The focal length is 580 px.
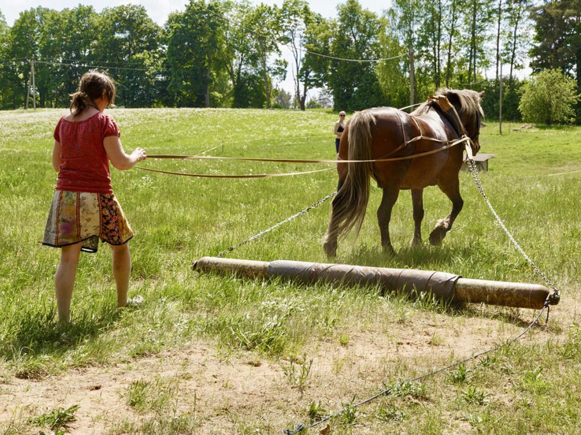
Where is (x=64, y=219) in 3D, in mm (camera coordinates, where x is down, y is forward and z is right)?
(15, 4433, -1721)

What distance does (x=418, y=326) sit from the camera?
194 inches

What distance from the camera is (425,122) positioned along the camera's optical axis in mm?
7654

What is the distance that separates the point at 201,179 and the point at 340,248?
8.69 meters

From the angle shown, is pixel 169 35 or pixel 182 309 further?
pixel 169 35

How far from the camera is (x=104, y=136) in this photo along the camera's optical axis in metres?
4.47

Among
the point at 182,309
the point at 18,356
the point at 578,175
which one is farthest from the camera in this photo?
the point at 578,175

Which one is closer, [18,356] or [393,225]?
[18,356]

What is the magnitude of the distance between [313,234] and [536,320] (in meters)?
4.18

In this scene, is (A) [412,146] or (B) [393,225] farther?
(B) [393,225]

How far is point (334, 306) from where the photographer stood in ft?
16.8

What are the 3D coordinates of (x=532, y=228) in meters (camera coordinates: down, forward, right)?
(0.18, 8.97, 3.80)

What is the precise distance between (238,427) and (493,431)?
137cm

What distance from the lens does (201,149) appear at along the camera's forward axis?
96.8 feet

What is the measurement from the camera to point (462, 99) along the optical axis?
8726mm

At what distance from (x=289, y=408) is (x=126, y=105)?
81.8 metres

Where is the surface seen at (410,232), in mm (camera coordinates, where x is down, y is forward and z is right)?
(244, 9140, 1911)

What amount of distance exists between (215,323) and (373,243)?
406 cm

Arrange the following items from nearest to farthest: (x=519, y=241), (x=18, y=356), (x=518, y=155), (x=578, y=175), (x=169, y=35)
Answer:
(x=18, y=356), (x=519, y=241), (x=578, y=175), (x=518, y=155), (x=169, y=35)

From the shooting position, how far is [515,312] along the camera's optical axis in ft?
17.4

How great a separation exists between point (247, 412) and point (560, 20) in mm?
65154

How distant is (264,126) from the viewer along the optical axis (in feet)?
146

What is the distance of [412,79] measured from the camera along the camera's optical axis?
26835 mm
